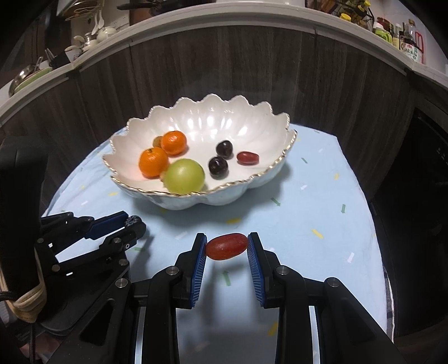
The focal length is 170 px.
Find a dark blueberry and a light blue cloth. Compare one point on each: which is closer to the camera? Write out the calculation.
Dark blueberry: pixel (218, 167), depth: about 22.9 cm
Light blue cloth: pixel (319, 231), depth: about 17.5 cm
Depths: 17.5 < 22.9
Closer to the camera: light blue cloth
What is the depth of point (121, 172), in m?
0.20
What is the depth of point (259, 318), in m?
0.12
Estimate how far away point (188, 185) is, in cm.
18.7
